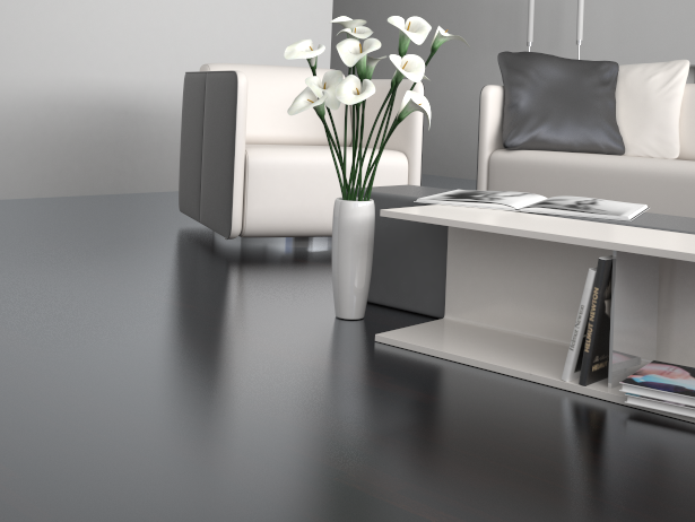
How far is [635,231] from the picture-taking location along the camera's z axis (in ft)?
7.26

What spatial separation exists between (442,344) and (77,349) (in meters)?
0.83

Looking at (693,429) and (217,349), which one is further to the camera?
(217,349)

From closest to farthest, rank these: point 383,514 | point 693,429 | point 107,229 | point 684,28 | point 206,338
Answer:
point 383,514 < point 693,429 < point 206,338 < point 107,229 < point 684,28

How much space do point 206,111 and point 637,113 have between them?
6.28 feet

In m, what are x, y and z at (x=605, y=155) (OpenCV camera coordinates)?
(1.07, -0.44, 4.15)

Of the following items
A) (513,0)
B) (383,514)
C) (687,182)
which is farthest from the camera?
(513,0)

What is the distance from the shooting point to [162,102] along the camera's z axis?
18.1 feet

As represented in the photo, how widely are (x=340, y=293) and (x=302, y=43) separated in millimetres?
660

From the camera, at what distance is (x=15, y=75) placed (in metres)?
4.86

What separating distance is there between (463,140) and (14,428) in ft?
19.8

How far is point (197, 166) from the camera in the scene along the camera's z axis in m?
4.03

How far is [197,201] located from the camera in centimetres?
404

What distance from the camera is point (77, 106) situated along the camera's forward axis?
16.9 feet

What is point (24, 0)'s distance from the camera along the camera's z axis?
482cm

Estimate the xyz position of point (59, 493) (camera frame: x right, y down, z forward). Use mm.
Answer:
(-412, 325, 1501)

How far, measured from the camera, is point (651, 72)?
4435mm

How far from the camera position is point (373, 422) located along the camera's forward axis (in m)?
1.87

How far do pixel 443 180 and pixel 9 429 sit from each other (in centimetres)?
576

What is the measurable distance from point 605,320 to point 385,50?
6.10 m

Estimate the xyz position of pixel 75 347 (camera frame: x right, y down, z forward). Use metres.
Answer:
(-0.61, 0.19, 2.28)

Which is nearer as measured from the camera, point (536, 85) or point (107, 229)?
point (107, 229)

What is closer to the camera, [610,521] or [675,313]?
[610,521]
